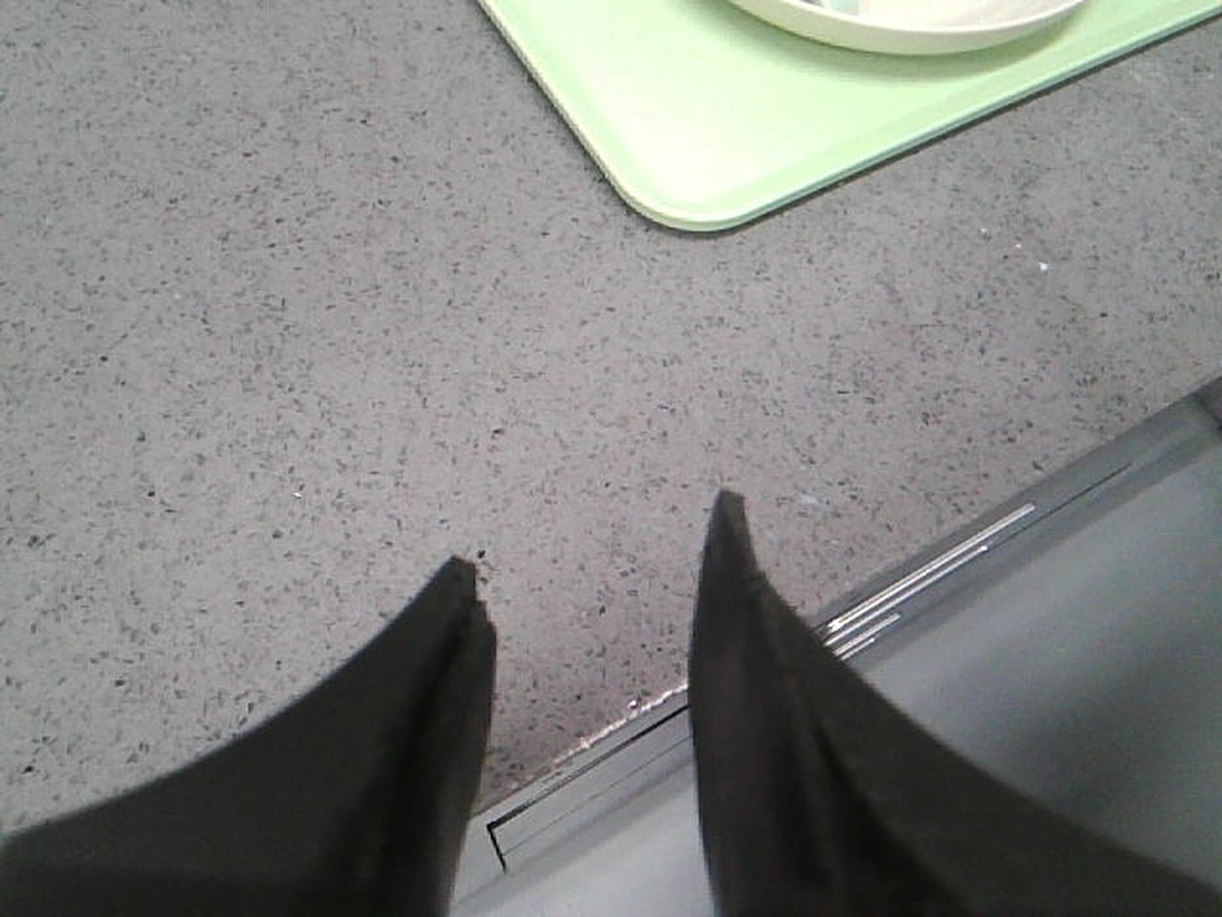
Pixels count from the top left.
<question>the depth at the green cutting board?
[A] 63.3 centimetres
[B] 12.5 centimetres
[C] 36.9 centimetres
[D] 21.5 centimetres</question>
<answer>[C]</answer>
